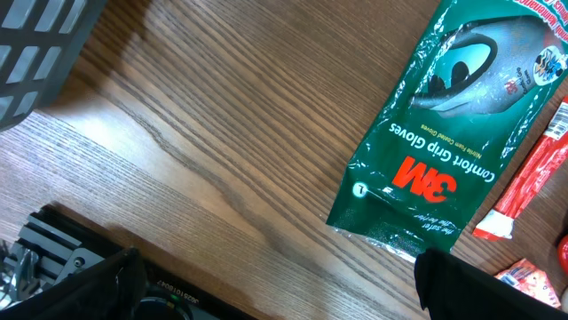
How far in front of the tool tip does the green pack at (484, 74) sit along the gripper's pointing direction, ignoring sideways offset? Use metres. 0.173
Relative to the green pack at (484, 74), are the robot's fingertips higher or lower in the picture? lower
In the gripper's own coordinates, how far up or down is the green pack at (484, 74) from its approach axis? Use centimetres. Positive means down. -3.3
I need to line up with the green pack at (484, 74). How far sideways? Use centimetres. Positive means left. -16.5
